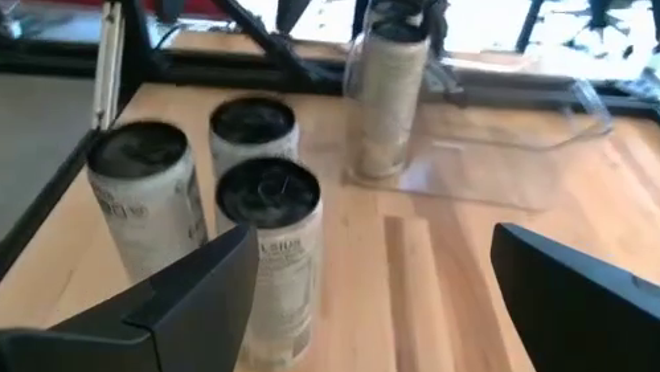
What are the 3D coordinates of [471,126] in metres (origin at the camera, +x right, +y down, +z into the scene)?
(0.188, -0.079, 0.563)

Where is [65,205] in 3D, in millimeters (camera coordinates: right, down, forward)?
(-254, 19, 418)

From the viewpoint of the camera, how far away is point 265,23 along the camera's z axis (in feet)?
1.797

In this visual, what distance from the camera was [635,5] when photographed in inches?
109.90

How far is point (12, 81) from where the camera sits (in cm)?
59.9

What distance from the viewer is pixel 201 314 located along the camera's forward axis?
0.242 feet

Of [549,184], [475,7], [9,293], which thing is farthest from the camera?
[475,7]

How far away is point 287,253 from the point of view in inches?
8.58

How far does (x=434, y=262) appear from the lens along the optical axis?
0.393 metres

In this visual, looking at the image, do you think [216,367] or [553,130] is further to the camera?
[553,130]

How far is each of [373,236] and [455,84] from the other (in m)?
0.303

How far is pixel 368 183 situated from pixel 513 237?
1.223 feet

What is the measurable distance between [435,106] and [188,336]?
1.869 feet

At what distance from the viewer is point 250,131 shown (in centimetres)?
26.2

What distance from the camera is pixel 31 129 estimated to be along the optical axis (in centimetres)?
52.8

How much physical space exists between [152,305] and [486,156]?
0.502m

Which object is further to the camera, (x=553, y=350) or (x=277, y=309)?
(x=277, y=309)

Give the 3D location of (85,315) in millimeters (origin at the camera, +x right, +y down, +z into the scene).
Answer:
(-35, 19, 63)

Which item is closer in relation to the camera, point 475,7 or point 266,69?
point 266,69

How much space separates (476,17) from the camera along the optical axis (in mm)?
3054

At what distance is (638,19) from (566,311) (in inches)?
144.61

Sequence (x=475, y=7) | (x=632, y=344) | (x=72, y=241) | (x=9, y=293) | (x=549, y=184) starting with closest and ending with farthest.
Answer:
(x=632, y=344) < (x=9, y=293) < (x=72, y=241) < (x=549, y=184) < (x=475, y=7)

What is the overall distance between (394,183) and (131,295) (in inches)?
16.25
